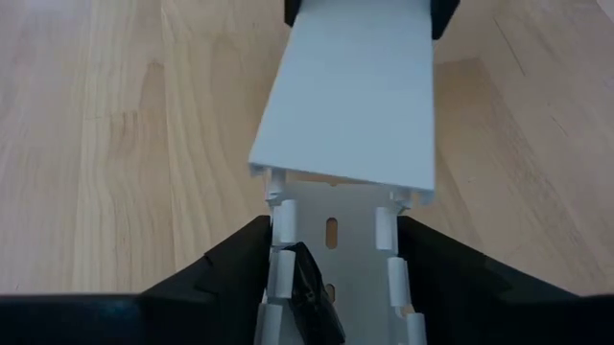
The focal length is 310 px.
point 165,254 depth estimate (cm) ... 13.1
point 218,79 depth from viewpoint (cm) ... 16.7
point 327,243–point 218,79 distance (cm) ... 12.0
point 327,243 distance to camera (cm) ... 8.7
